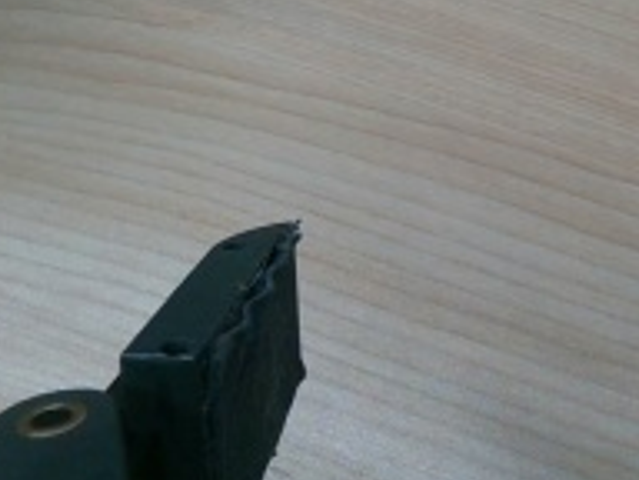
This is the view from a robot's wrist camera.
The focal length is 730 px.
1. Check which of the point at (247,28) and the point at (81,345) is farther from the camera.
The point at (247,28).
2. How far back from the lens is the point at (574,245)? I need it in centimeters.
15.6 centimeters.
3. I'm wondering how far the point at (247,411) is from the point at (450,408). I need it in centimeters.
6.8 centimeters.
4. Now determine: the point at (450,408) or the point at (437,88), which is farther from the camera?
The point at (437,88).
